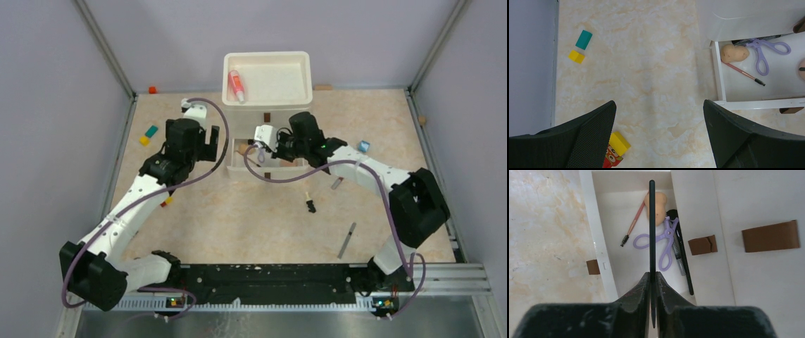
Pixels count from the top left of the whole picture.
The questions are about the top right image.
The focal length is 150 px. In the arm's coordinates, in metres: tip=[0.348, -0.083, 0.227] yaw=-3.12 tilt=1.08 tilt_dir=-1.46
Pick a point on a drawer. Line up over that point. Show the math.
Drawer: at (718, 77)
Where the gripper would land: (675, 110)
Gap right in the image: about 0.087 m
Gap up in the image: about 0.058 m
Image right, in the arm's axes = (cos(yaw), sin(yaw)) = (cos(-3.12), sin(-3.12)) = (-1.000, -0.022)
Image up, in the arm's axes = (-sin(yaw), cos(yaw)) = (0.022, -1.000)
Move = gap right * image right + gap up * image up = 0.087 * (-1.000, -0.022) + 0.058 * (0.022, -1.000) = (-0.086, -0.060) m
Goal = tip + move = (0.348, -0.083) + (-0.086, -0.060) = (0.262, -0.143) m
Length of the move = sqrt((-0.086)^2 + (-0.060)^2) = 0.105 m
Lined up already (within 0.02 m)? 0.105 >= 0.02, so no
